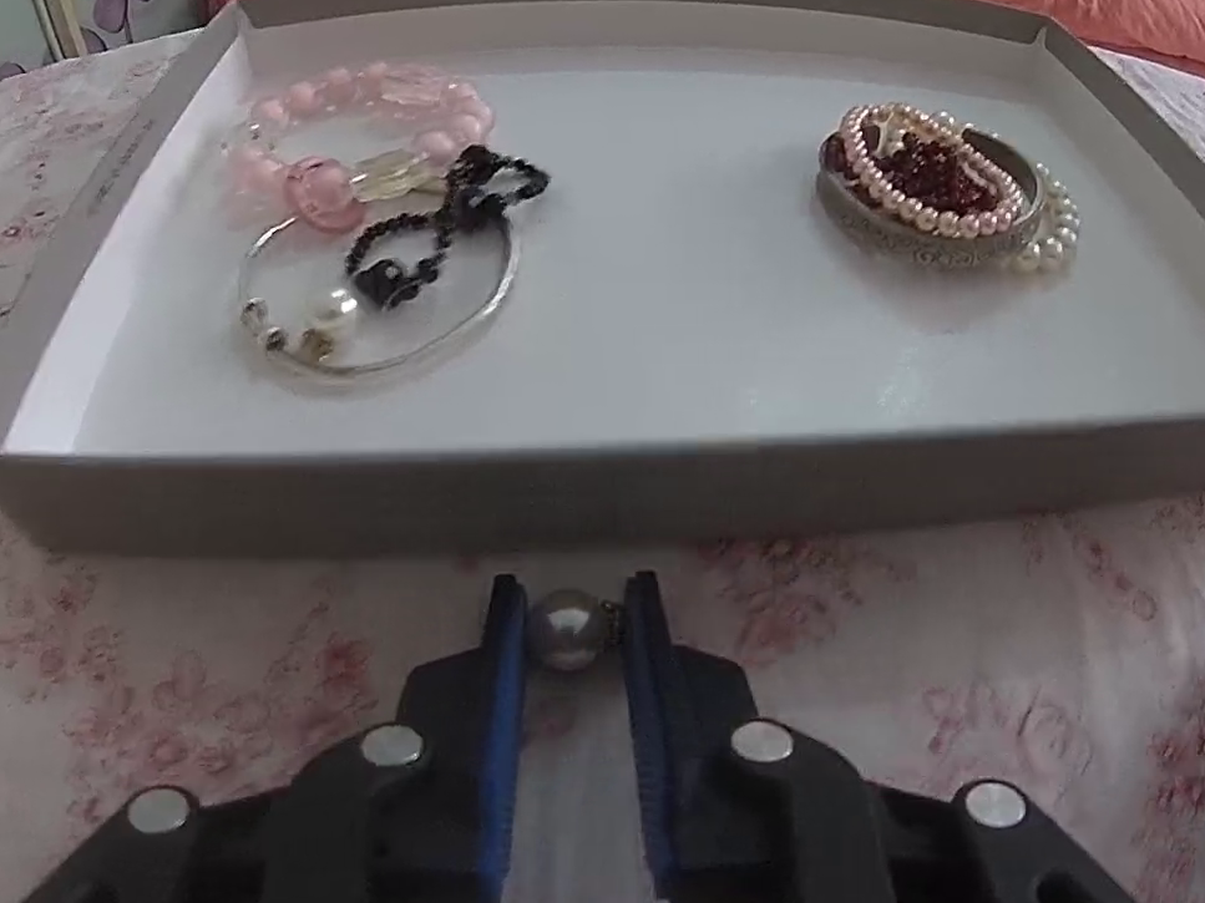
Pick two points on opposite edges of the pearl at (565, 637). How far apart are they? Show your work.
Actual size ≈ 1.4 cm
Opposite edges: (551, 671), (585, 593)
Apparent size = √((585 − 551)² + (671 − 593)²) = 85 px
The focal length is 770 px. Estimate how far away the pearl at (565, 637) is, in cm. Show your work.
Distance = focal length × actual size / apparent size = 770 × 1.4 / 85 = 12.7 cm
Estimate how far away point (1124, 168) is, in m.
0.210
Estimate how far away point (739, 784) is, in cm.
7.4
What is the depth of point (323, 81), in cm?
22.5
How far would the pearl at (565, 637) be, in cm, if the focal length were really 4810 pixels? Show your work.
Distance = focal length × actual size / apparent size = 4810 × 1.4 / 85 = 79.2 cm
